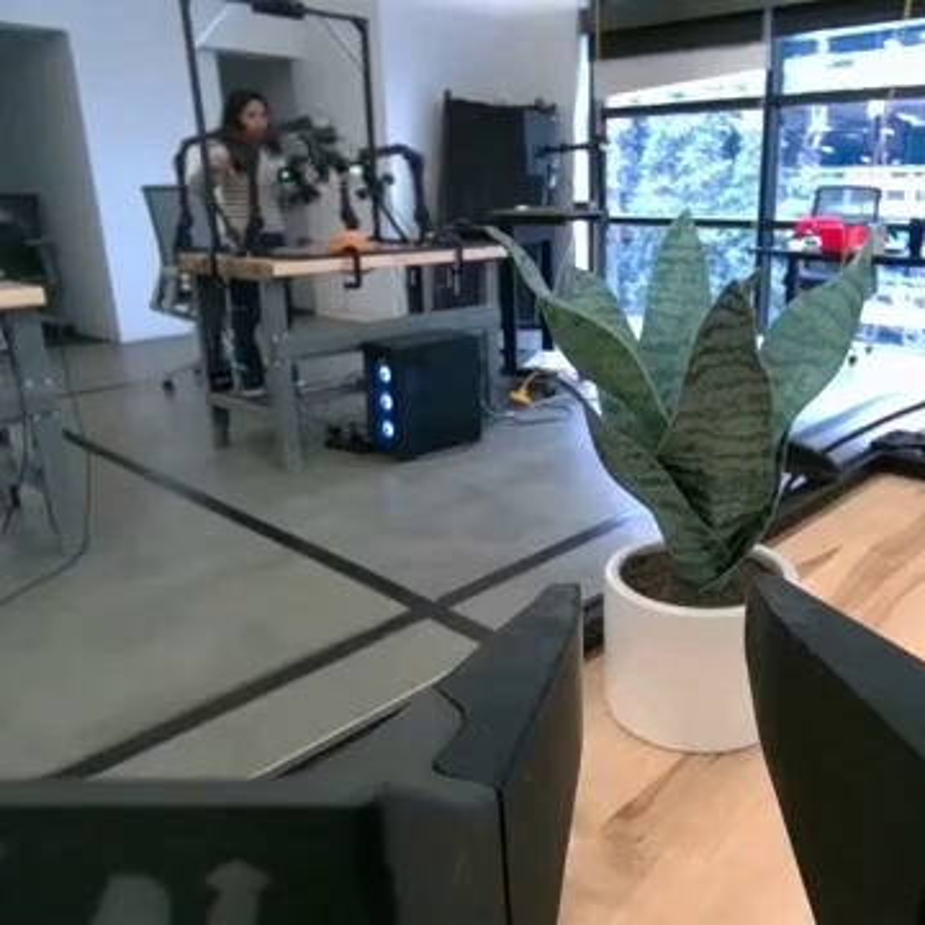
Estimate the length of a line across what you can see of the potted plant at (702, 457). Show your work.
True span ≈ 26.0 cm
Edges: (680, 220), (729, 749)
Span in the image = √((729 - 680)² + (749 - 220)²) = 531 px
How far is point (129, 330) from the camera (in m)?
5.085
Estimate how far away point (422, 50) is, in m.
4.676
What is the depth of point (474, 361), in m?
3.663
